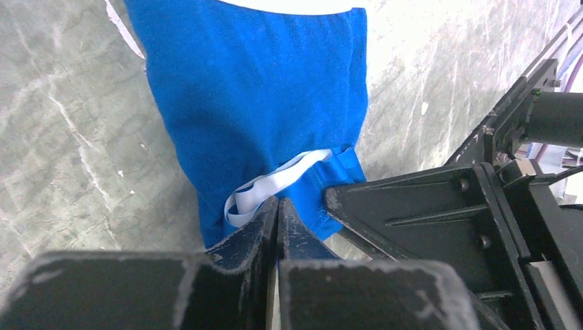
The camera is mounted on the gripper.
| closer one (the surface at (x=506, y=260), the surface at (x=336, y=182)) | the surface at (x=506, y=260) |
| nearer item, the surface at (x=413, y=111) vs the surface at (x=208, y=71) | the surface at (x=208, y=71) |
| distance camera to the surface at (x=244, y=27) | 0.124 m |
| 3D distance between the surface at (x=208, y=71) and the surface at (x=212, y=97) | 0.010 m |
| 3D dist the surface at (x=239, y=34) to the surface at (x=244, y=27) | 0.004 m |
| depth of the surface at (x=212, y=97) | 0.120 m |
